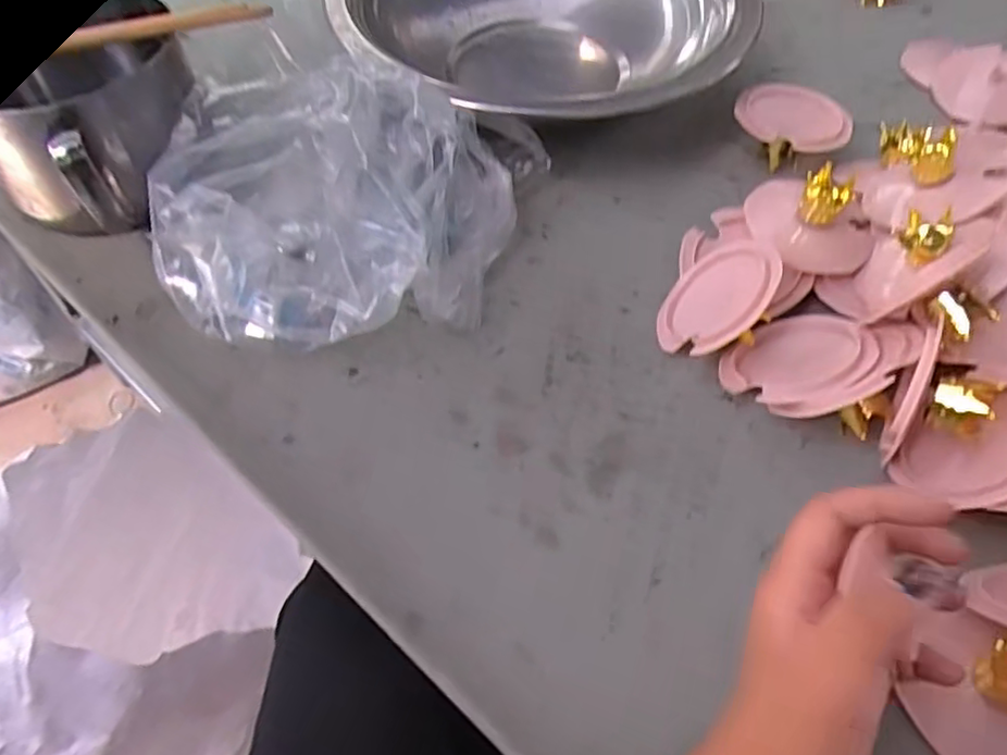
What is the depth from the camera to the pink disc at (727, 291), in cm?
37.8
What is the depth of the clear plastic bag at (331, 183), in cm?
40.5
